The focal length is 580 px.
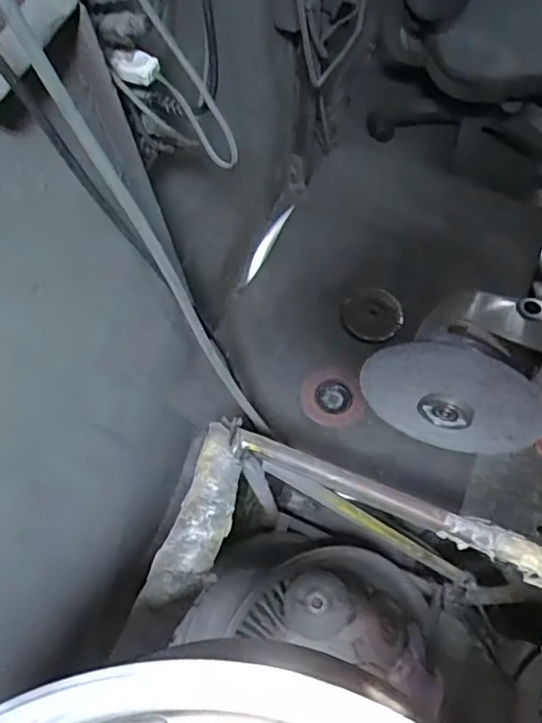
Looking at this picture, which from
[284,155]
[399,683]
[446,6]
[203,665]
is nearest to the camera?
[203,665]

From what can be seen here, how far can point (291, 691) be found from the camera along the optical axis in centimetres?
25.3

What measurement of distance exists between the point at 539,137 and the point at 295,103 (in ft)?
1.92

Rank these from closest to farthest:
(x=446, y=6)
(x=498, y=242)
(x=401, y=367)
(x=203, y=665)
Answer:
(x=203, y=665)
(x=401, y=367)
(x=498, y=242)
(x=446, y=6)

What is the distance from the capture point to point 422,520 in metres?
0.47

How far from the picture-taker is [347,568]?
33.19 inches

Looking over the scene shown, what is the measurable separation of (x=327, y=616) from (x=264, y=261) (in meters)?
0.52

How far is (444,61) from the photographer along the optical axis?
3.609 ft

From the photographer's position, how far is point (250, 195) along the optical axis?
1179 millimetres

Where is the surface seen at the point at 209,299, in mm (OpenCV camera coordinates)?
(-114, -115, 1071)

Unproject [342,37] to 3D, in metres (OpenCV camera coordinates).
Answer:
(0.155, -0.707, 1.253)

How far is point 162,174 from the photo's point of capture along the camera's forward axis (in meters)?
0.84

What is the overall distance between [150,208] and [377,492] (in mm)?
384

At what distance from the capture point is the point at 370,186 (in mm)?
891

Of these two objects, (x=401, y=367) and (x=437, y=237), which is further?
(x=437, y=237)

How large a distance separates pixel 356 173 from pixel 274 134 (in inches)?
17.24

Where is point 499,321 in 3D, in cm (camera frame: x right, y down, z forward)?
(12.4, -2.2, 31.2)

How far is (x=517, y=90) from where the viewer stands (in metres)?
1.10

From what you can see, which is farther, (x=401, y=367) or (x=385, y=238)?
(x=385, y=238)

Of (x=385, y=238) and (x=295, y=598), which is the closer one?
(x=295, y=598)

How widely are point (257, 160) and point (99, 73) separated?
2.412 ft

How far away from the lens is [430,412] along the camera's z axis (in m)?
0.31

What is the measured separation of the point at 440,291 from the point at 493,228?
125 mm
